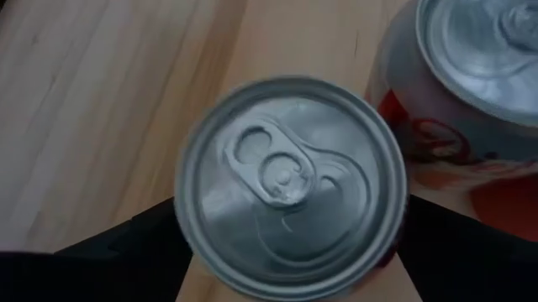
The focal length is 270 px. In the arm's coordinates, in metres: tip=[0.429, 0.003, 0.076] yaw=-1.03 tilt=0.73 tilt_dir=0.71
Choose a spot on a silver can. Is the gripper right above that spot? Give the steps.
Silver can: at (292, 183)
Where the gripper would land: (296, 200)
Offset right in the image ≈ 0.002 m
Offset up in the image ≈ -0.005 m (as if seen from straight overhead; perspective puts the point's pixel above the landing spot)
Image right, in the arm's axes = (cos(yaw), sin(yaw)) = (cos(-1.03), sin(-1.03)) = (0.515, -0.857)
Image up, in the arm's axes = (-sin(yaw), cos(yaw)) = (0.857, 0.515)
Move = offset right * image right + offset up * image up = 0.002 * (0.515, -0.857) + (-0.005) * (0.857, 0.515) = (-0.003, -0.004) m
Target = tip + move = (0.429, 0.003) + (-0.003, -0.004) = (0.426, -0.001) m
Length of the move = sqrt((-0.003)^2 + (-0.004)^2) = 0.005 m
Lined up (within 0.02 m)? 0.005 < 0.02, so yes
